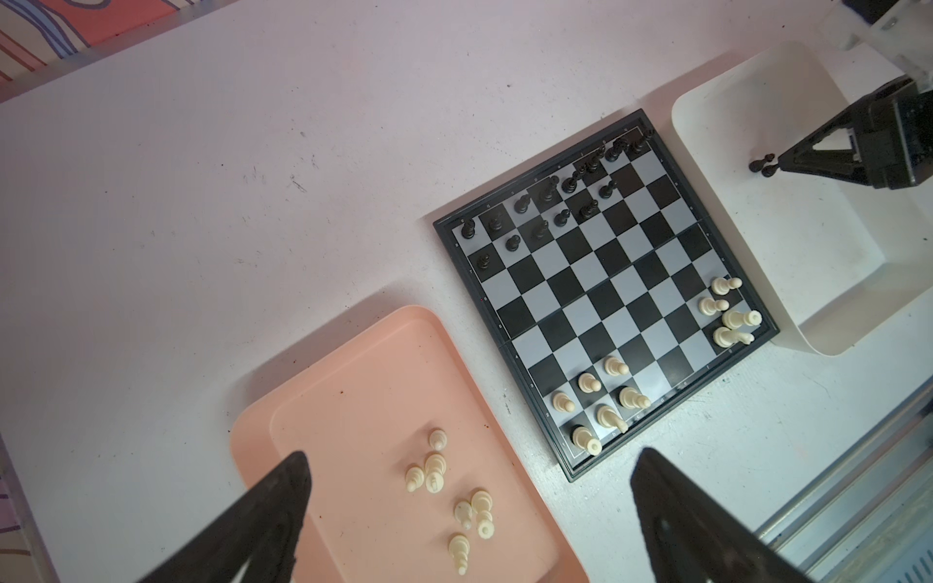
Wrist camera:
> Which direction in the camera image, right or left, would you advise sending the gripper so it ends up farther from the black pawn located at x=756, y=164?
left
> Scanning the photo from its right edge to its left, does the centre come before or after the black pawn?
after
